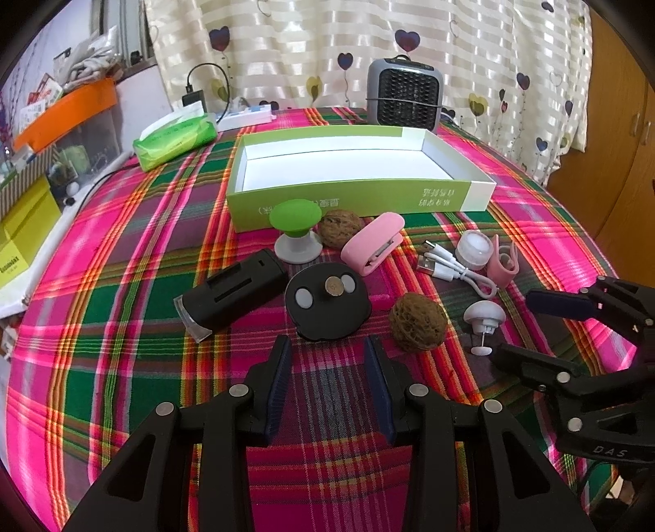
Camera-to-green-topped stand at pixel (295,217) range? Answer: Estimated at 5.9 inches.
More than 2.8 inches between the camera and the point at (206,329)? Answer: Yes
How much greater is the camera distance to the green tissue pack at pixel (176,141) than to the black round disc at pixel (328,303)? Answer: The green tissue pack at pixel (176,141) sits 6.5 inches further back.
Is the power strip at pixel (246,115) nearer the camera than the pink stapler at pixel (375,242), or is it the reverse? Answer: The pink stapler, I think.
Is the grey heater at pixel (403,96) in excess of 20 inches from the lens? Answer: No
How far away from the viewer does the point at (330,210) sit? Answer: It's about 7.3 inches away.
Tell me by how much the point at (207,106) is farther from the camera than the point at (387,375). Answer: My estimate is 13.1 inches.
